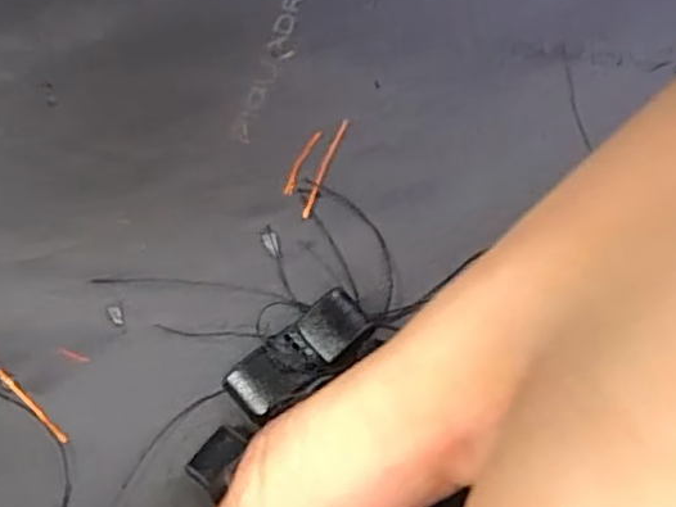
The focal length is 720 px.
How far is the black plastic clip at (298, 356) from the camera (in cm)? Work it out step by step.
Opposite edges: (238, 406), (362, 309)
Real span ≈ 2.8 cm
Span in pixels = √((362 - 238)² + (406 - 309)²) = 157 px
Distance = focal length · real span / span in pixels = 720 · 2.8 / 157 = 12.8 cm
